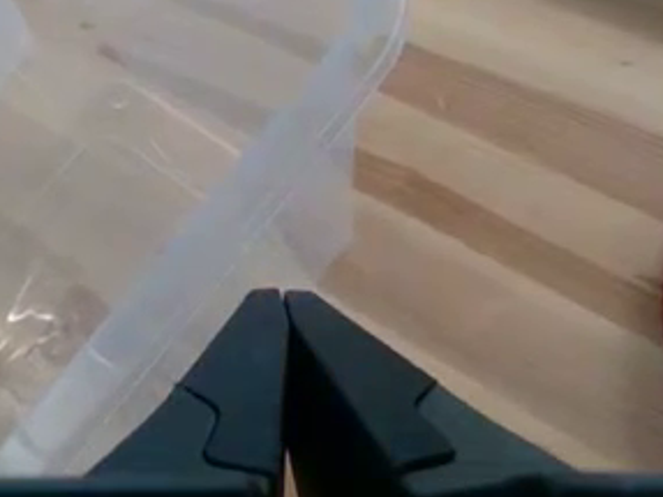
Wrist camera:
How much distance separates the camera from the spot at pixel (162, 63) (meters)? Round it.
It's about 0.35 m away.

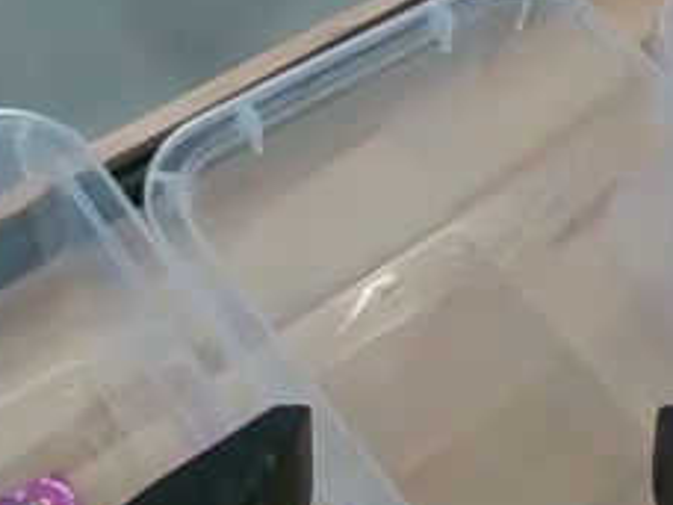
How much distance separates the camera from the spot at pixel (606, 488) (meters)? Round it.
It's about 0.42 m away.

